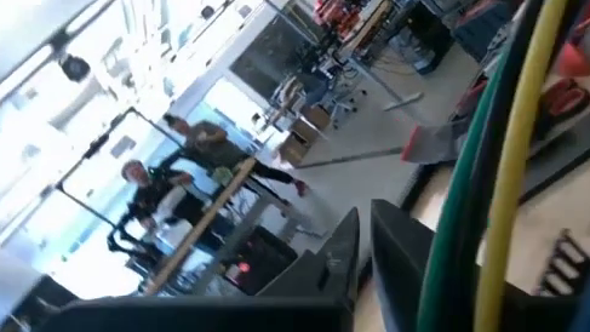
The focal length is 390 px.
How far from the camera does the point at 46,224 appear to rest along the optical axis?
3.546m

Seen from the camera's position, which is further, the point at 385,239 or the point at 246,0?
the point at 246,0

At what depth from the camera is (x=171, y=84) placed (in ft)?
14.344

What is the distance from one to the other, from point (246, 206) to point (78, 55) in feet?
7.246

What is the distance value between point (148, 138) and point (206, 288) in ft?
5.092

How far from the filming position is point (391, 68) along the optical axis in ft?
13.772

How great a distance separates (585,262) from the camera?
0.965ft

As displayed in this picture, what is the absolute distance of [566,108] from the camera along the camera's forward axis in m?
0.422

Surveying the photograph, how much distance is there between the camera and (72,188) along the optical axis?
375.3cm

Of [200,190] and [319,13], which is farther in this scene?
[319,13]

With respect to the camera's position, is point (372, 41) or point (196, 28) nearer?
point (372, 41)

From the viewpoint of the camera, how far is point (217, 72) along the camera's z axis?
4435 mm

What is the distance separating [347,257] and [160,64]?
4674 millimetres

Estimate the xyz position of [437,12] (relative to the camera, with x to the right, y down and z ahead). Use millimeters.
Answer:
(1465, -1571, 3824)

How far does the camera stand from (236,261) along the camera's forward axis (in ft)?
10.256

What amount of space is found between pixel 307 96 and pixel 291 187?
1.156 meters

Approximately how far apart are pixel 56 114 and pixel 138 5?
1.349m

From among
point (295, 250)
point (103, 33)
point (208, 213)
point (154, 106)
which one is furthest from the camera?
point (154, 106)

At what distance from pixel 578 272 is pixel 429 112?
3.285 m

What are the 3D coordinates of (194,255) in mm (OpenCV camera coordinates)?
(-773, 692, 3184)

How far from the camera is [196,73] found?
441.2 cm

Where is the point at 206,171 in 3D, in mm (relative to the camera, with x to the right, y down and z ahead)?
(-705, 41, 3268)

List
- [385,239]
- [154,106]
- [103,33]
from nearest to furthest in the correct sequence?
[385,239], [103,33], [154,106]
